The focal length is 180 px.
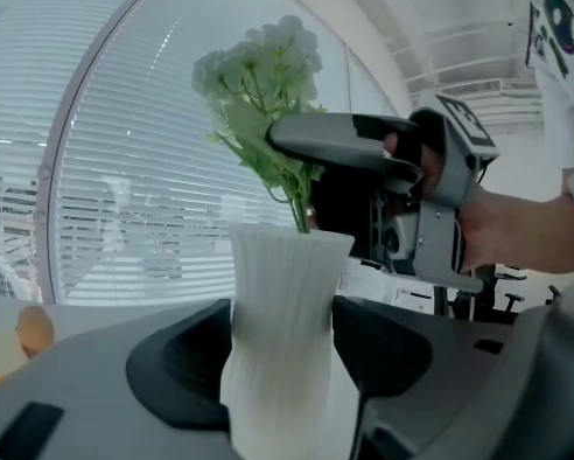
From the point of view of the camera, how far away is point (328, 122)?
4.05 inches

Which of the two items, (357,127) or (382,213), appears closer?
(357,127)

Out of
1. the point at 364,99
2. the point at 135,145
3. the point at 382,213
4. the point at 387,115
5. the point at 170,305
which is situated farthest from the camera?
the point at 387,115

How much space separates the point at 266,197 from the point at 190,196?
0.796ft

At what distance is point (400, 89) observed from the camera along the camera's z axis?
1744 millimetres

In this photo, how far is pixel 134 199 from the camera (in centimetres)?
33.4

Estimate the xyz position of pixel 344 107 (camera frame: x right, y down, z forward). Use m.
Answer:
(0.331, -0.686, 0.839)

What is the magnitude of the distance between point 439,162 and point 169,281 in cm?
55.1

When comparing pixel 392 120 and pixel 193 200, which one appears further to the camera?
pixel 193 200

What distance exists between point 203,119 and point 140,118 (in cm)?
16.9

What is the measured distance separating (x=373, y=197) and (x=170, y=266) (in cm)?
48.0

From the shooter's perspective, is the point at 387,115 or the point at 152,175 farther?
the point at 387,115

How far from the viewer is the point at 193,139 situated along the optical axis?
405 mm

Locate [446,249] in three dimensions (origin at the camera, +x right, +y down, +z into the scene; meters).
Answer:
(0.102, 0.014, 0.091)

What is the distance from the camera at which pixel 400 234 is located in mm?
103

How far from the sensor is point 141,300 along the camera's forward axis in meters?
0.362

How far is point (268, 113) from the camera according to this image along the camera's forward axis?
0.115 m

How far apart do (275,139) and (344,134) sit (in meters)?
0.046

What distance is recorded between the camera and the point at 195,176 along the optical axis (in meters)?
0.426

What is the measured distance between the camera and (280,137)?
111mm

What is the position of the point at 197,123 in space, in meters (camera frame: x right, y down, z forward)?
(-0.247, -0.293, 0.404)

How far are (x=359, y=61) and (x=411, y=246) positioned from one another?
64.99 inches

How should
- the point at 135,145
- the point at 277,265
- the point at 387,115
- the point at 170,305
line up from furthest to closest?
1. the point at 387,115
2. the point at 170,305
3. the point at 135,145
4. the point at 277,265
